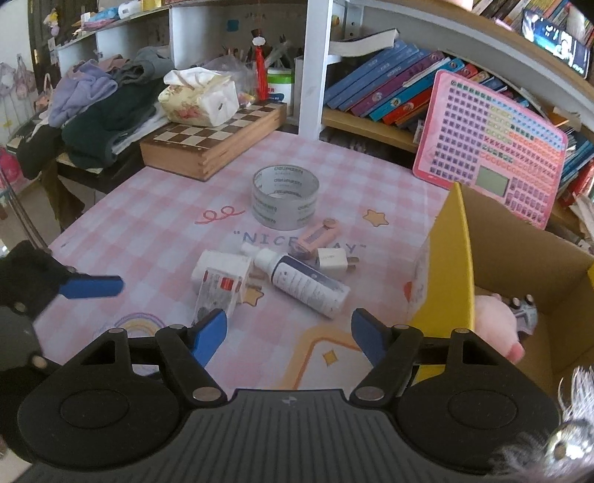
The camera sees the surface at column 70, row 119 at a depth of 434 mm.
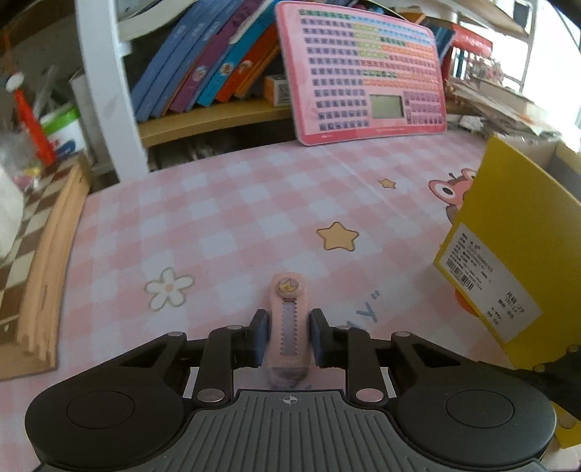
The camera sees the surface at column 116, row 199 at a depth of 260 mm.
